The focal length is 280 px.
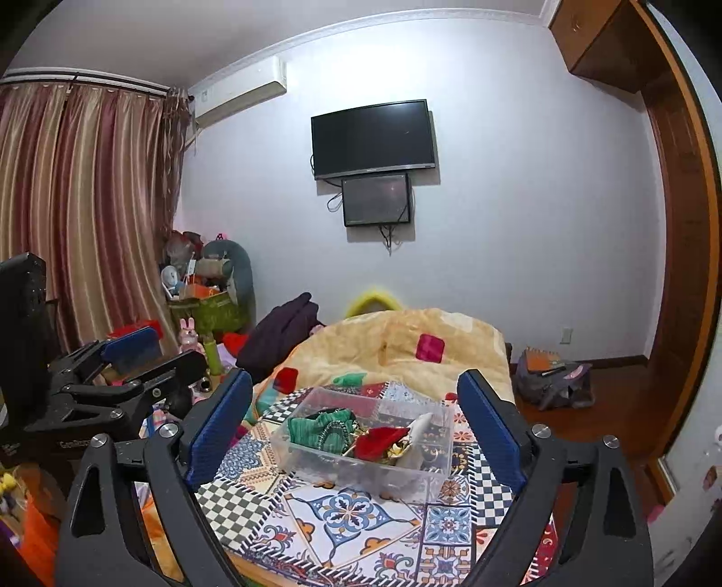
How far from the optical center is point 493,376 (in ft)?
2.392

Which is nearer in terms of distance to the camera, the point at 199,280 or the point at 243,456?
the point at 243,456

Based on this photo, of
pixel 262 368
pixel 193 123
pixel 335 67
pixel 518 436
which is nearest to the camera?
pixel 518 436

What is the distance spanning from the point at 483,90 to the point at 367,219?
3.665ft

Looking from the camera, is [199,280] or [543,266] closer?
[543,266]

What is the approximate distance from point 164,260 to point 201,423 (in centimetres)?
234.5

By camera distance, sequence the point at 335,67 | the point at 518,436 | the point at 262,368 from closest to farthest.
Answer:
the point at 518,436 < the point at 262,368 < the point at 335,67

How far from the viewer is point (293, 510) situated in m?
0.299

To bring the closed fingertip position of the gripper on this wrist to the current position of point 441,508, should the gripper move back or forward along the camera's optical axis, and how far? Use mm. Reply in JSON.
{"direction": "forward", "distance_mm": 162}

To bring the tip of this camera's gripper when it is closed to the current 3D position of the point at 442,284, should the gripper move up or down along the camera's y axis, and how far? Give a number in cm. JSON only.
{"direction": "up", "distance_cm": 12.4}

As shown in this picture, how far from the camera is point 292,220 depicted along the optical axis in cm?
176.2

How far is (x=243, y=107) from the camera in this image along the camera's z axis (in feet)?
5.433

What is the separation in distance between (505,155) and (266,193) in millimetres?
1549

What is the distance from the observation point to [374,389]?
645 mm

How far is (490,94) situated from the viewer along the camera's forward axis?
3.862 ft

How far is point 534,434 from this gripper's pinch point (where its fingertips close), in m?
0.084

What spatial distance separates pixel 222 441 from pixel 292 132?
194.5cm

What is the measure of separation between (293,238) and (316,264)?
0.777 feet

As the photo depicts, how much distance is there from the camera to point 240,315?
6.146ft

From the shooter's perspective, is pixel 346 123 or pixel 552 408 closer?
pixel 552 408

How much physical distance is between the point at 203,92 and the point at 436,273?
2341 millimetres

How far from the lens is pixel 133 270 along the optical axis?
1481 mm

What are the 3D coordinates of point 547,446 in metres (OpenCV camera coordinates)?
(0.066, 0.050, 0.068)

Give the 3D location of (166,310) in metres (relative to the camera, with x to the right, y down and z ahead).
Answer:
(-1.320, 0.076, 1.656)

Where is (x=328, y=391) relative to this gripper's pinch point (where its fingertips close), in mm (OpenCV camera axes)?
(-47, 132, 364)

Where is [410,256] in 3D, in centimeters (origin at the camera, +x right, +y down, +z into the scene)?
(33.5, -25.4, 159.9)

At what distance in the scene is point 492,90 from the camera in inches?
45.78
